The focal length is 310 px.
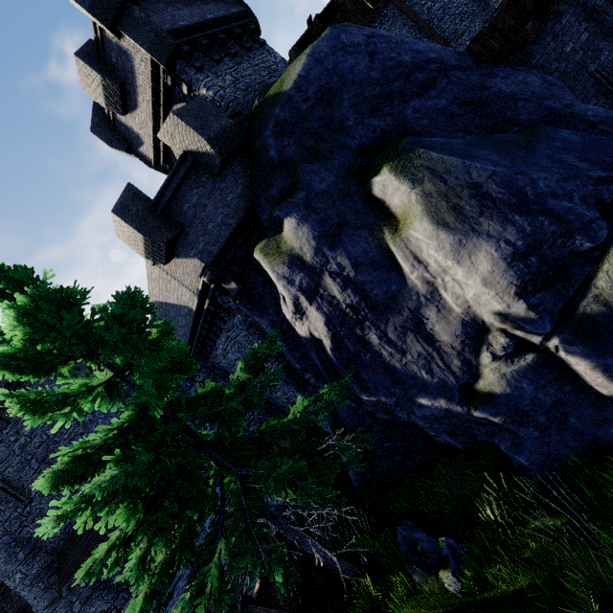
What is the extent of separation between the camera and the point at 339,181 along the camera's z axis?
7617mm

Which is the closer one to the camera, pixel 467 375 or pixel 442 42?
pixel 467 375

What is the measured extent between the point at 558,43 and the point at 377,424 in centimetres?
1173

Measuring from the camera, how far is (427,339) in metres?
6.48

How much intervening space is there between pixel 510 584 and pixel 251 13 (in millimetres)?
19033

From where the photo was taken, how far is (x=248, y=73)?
11.9m

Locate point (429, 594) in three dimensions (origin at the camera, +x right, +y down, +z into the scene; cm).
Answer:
(206, 483, 514)

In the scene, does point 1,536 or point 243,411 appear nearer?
point 243,411

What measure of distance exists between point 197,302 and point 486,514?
35.6ft

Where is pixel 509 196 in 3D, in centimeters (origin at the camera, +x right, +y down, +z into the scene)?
(356, -192, 538)

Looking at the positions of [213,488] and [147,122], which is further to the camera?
[147,122]

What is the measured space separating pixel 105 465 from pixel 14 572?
20.7 m

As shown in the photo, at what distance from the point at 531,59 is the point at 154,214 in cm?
1166

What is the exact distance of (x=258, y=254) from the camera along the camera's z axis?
8781mm

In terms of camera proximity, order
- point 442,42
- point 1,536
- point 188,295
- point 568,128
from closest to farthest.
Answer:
point 568,128, point 188,295, point 442,42, point 1,536

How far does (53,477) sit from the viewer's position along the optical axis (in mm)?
4656

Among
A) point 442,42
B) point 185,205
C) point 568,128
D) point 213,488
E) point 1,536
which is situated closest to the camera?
point 213,488

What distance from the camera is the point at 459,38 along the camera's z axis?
1559 cm

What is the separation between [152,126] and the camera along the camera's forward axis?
12555mm

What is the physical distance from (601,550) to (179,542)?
658 cm

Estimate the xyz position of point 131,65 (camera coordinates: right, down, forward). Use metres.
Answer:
(-6.28, -8.66, 11.02)

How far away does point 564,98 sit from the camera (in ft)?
24.1

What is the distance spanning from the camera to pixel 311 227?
25.0 feet
